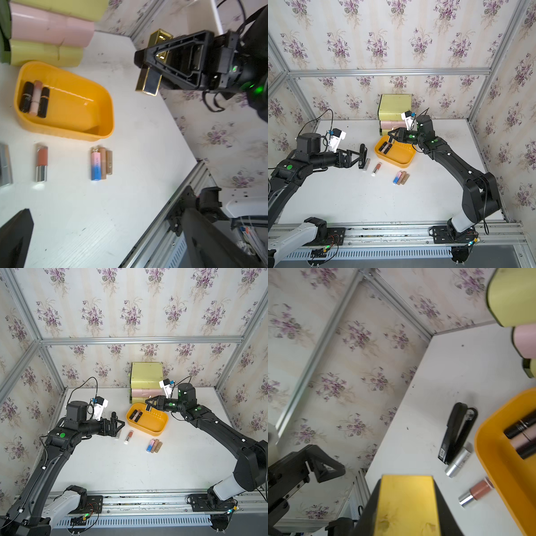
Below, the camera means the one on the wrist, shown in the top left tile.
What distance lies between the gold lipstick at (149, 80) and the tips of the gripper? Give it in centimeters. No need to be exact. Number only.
16
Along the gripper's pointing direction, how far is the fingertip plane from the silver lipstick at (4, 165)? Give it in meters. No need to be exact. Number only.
0.17
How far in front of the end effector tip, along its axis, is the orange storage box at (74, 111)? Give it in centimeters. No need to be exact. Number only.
36
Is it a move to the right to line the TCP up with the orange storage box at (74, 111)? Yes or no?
No.
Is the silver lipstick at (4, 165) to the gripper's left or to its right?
left
